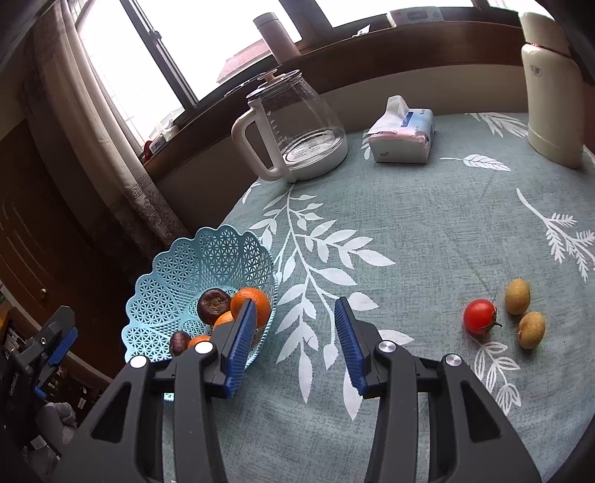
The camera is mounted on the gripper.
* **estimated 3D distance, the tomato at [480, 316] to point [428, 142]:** 265 millimetres
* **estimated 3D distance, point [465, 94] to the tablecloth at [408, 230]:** 454 millimetres
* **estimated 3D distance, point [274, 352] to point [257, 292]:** 62 millimetres
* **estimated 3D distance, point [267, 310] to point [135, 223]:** 1034 millimetres
